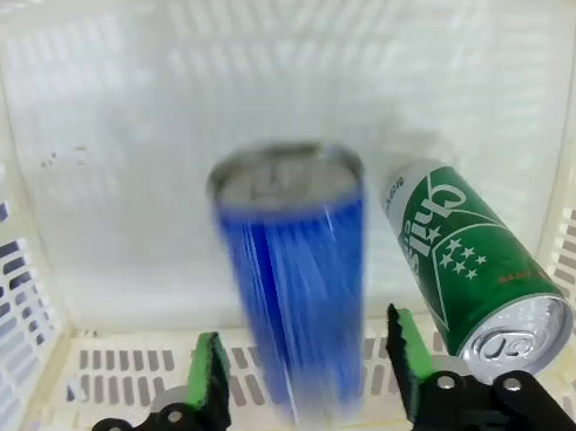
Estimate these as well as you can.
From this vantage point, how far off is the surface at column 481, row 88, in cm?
Approx. 22 centimetres
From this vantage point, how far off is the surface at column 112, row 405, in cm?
Approx. 24 centimetres
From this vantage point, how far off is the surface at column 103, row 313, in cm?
Approx. 30 centimetres
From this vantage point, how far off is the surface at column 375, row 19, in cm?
Approx. 21 centimetres
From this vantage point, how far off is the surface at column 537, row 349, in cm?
Approx. 14 centimetres
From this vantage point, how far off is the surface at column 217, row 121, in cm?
Approx. 23 centimetres
